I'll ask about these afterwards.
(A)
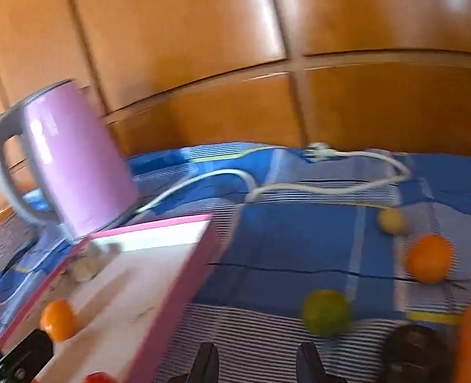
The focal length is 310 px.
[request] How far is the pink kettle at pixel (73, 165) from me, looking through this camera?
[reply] 39.3 centimetres
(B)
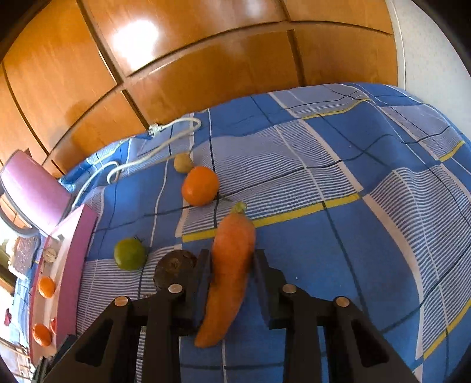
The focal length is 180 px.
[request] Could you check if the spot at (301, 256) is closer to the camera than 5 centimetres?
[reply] no
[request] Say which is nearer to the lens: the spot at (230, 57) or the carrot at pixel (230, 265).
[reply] the carrot at pixel (230, 265)
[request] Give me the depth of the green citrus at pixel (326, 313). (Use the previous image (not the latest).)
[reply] 17.4 centimetres
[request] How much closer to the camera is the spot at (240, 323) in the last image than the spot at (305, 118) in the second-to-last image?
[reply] 37.9 centimetres
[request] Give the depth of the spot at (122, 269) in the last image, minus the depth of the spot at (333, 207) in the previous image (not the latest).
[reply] -15.9 centimetres
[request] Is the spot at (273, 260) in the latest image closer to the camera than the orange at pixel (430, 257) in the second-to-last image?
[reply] yes
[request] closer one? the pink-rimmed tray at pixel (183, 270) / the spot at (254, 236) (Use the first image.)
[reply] the pink-rimmed tray at pixel (183, 270)
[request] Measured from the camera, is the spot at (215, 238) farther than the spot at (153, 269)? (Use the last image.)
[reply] no
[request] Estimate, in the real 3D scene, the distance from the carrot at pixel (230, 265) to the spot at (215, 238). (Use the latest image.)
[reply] 2.2 centimetres
